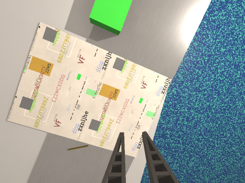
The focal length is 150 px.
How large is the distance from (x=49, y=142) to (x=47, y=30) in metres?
0.235

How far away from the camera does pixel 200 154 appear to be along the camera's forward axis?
49.48 inches

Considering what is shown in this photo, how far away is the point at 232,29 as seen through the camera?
3.634ft

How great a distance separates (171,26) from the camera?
319mm

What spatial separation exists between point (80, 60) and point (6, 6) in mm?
161

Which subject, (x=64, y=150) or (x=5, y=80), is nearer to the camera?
(x=5, y=80)

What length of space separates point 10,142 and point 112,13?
0.338m

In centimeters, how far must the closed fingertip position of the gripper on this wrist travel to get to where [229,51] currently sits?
133.6

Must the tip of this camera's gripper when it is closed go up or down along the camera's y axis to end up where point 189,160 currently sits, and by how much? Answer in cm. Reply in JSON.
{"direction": "down", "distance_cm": 55.1}

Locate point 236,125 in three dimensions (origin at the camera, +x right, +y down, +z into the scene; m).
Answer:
(0.985, 0.292, 1.263)

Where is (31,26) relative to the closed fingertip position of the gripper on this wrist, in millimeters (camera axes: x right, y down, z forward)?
(-185, -168, 137)

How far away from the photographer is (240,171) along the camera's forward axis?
1362 millimetres

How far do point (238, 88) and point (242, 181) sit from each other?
3.002 ft

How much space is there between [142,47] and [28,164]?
1.191 feet

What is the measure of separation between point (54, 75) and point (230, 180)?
1.786 metres

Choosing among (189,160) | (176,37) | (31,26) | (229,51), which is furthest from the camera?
(189,160)

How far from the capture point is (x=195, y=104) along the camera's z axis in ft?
3.827

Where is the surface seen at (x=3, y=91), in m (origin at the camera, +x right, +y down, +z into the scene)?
(-0.238, 0.000, 0.291)

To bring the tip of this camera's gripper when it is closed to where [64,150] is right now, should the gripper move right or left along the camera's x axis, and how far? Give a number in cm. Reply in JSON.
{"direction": "left", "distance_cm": 14.2}

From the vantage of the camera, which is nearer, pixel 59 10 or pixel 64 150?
pixel 59 10

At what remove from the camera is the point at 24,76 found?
29.0cm

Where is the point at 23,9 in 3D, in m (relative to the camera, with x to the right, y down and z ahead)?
(-0.185, -0.154, 0.273)

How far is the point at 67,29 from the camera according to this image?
11.44 inches

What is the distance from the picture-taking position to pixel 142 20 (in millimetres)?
307

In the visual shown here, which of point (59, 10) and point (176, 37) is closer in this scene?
point (59, 10)

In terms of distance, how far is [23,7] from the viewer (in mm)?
272

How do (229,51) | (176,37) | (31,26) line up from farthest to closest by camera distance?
(229,51), (176,37), (31,26)
